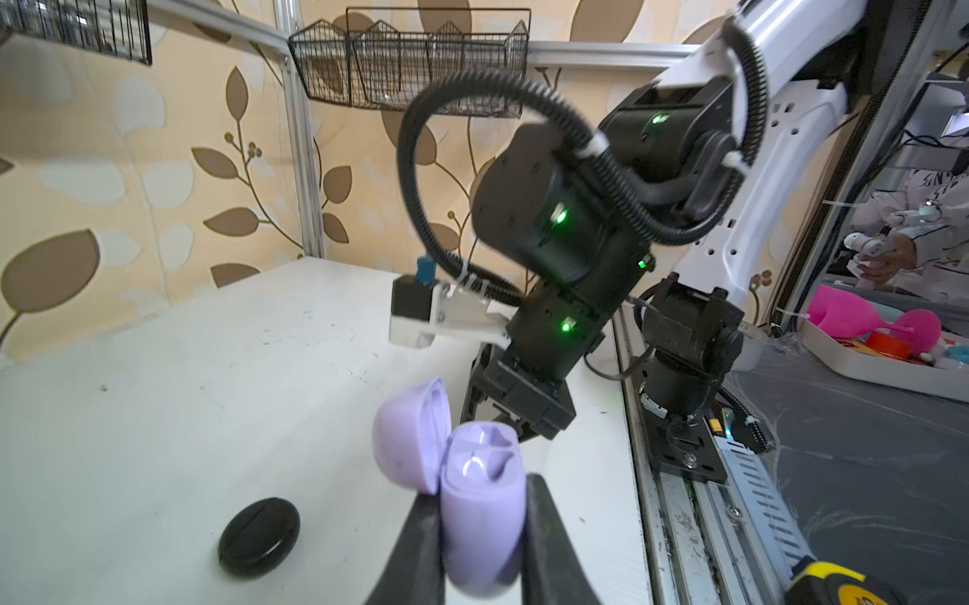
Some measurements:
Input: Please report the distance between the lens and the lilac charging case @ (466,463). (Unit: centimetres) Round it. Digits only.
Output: 8
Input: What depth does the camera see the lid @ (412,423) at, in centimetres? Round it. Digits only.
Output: 8
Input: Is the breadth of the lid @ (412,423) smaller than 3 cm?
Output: yes
